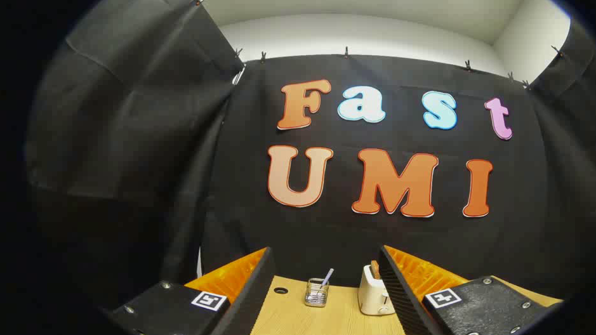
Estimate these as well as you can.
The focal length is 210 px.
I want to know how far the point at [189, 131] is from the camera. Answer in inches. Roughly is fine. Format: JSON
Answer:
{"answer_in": 36}
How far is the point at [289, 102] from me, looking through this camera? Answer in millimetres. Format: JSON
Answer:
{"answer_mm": 1048}
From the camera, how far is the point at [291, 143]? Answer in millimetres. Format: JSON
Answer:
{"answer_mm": 959}
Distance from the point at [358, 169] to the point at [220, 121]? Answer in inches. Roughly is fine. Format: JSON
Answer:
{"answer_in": 32}
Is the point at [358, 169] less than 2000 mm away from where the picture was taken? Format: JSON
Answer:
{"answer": true}
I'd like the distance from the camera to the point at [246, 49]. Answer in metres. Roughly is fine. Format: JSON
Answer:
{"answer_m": 1.68}
